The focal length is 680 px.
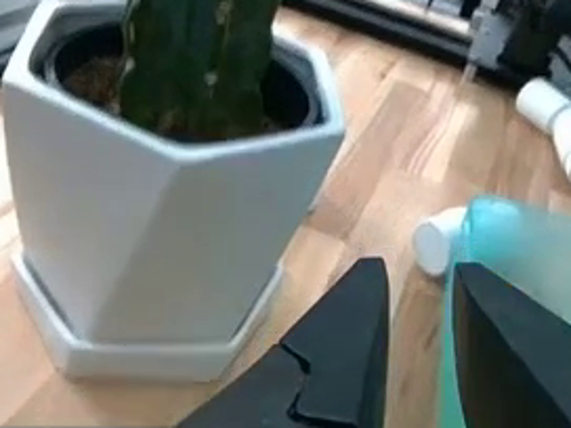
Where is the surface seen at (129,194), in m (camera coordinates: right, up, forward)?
(-0.055, 0.007, 0.253)

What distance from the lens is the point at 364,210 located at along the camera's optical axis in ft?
1.571

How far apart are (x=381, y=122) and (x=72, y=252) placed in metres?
0.366

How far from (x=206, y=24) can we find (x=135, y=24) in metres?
0.026

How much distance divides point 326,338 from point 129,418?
25.5 cm

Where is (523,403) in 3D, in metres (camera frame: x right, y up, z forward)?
(0.026, -0.020, 0.071)

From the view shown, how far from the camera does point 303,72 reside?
0.320 meters

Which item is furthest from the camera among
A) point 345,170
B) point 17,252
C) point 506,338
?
point 345,170

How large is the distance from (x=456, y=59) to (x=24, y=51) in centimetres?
58.0

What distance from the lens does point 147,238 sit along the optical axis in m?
0.264

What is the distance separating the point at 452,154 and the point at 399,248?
162 millimetres

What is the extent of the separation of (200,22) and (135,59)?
0.029 metres

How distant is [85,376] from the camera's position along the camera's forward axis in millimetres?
319

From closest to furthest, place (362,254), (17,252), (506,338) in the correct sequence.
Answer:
(506,338) → (17,252) → (362,254)

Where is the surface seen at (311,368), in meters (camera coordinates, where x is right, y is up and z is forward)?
(0.003, -0.016, 0.071)

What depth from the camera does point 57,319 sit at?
31.6cm

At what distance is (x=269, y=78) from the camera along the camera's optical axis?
326 millimetres

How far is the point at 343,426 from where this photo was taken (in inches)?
2.42

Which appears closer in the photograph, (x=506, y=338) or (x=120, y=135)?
(x=506, y=338)

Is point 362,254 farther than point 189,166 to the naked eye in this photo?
Yes

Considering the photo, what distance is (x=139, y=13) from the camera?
0.831 ft

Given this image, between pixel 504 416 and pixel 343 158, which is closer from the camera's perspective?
pixel 504 416

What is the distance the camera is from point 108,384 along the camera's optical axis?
0.322m
